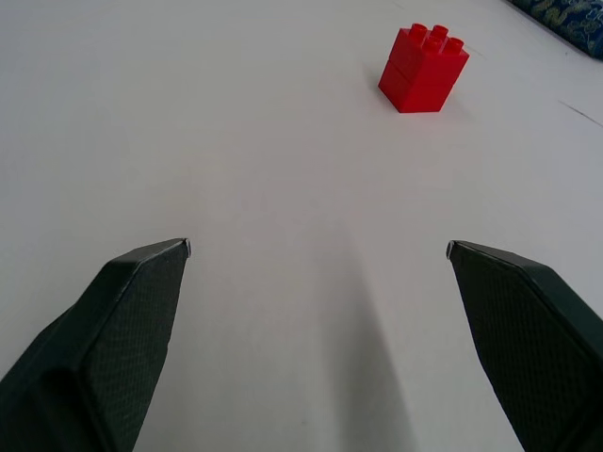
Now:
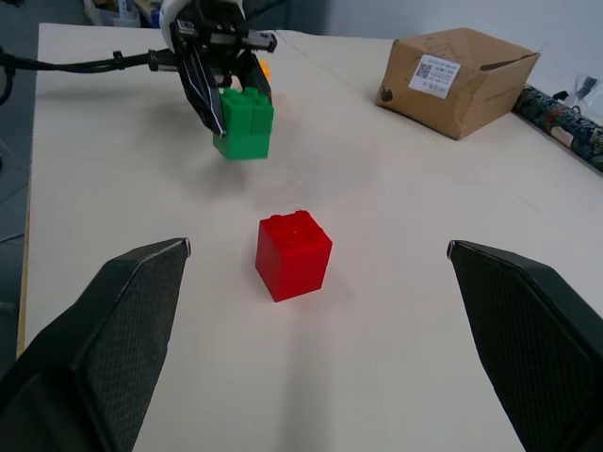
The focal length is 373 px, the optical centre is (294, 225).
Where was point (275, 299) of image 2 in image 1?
moved
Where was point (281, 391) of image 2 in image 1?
[199, 239]
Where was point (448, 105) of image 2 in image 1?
out of view
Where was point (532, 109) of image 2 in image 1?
out of view
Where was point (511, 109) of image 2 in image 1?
out of view
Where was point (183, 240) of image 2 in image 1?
on the gripper
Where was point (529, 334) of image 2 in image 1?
on the gripper
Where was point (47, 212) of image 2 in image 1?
out of view
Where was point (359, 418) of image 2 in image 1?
[296, 256]
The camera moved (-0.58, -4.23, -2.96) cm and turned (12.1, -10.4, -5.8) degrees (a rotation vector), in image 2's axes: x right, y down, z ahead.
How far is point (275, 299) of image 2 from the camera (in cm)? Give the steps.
In image 1: it moved, so can't triangulate
Estimated depth ≈ 20.1 cm
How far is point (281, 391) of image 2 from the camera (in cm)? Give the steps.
In image 1: (199, 239)
Lens distortion: small
With the camera's turn undone = (199, 239) rotated by (-12.1, 10.4, 5.8) degrees = (262, 312)
Parallax in y = 312 - 391 = -79 px
Pixels from centre = 312 - 225 = 87 px
Depth = (focal length · move down - pixels from centre · move ahead) / parallax = (373 · (-4.23) - 87 · (-2.96)) / (-79) = (-1577.79 - (-257.52)) / (-79) = -1320.27 / (-79) = 16.7 cm
